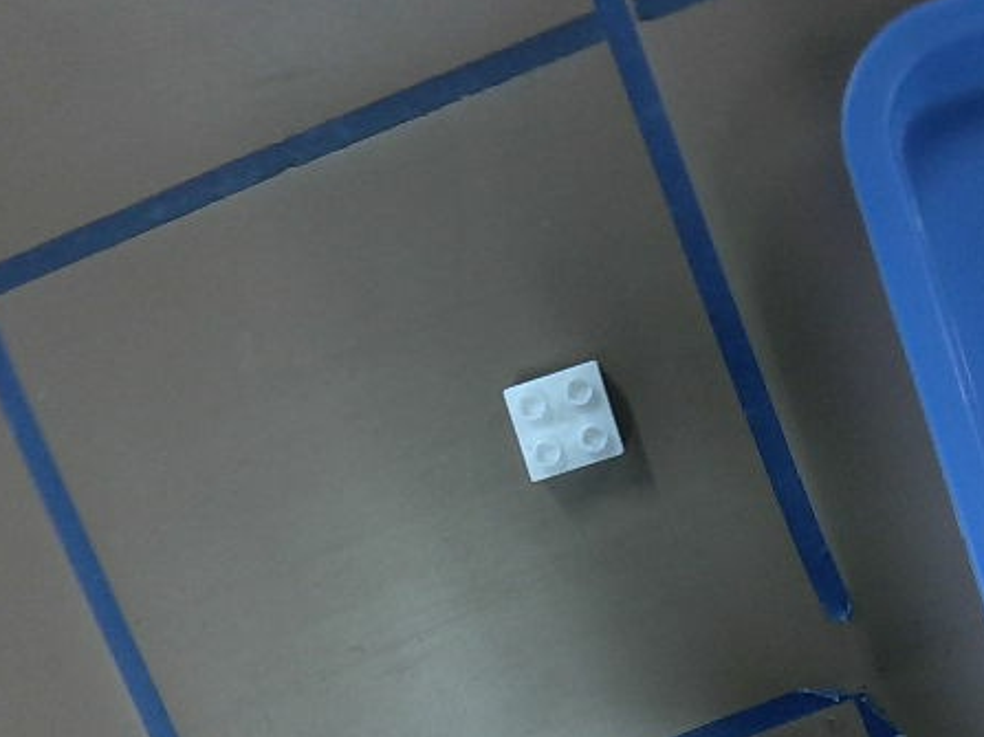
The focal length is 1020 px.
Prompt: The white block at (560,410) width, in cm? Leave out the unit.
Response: 3

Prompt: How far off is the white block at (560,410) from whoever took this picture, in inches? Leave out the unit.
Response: 13

